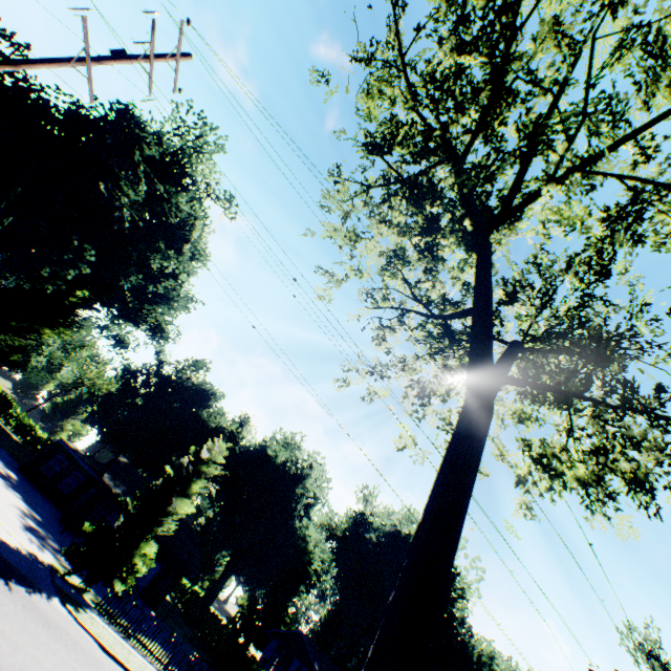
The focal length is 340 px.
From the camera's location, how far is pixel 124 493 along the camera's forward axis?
26859 millimetres

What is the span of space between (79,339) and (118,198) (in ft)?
186

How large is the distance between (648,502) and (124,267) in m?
45.5

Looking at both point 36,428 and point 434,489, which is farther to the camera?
point 36,428

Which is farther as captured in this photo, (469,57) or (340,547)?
(340,547)

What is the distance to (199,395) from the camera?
5281 cm

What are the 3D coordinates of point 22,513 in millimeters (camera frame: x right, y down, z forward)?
(-17330, 9841, 18578)

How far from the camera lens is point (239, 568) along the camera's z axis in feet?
148

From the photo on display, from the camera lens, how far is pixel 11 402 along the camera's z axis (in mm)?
41875

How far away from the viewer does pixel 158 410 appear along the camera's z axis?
163ft

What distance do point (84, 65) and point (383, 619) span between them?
12590 mm

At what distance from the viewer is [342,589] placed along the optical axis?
204 ft

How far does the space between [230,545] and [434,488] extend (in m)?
50.4

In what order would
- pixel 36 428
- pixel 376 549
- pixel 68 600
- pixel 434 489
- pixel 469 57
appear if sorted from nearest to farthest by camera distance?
pixel 434 489 < pixel 469 57 < pixel 68 600 < pixel 36 428 < pixel 376 549

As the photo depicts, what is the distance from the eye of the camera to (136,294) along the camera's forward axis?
44281 mm

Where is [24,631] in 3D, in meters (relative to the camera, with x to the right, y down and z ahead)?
(-8.74, 8.33, 9.44)

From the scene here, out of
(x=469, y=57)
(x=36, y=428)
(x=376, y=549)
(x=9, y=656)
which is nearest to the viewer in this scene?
(x=9, y=656)

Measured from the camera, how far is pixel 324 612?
215 feet

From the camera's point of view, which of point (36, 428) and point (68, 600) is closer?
point (68, 600)

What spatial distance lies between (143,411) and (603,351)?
56.8 metres

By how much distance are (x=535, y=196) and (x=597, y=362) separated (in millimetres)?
4042

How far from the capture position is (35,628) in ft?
32.9

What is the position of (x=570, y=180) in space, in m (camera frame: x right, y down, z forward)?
(5.26, -3.45, 7.49)
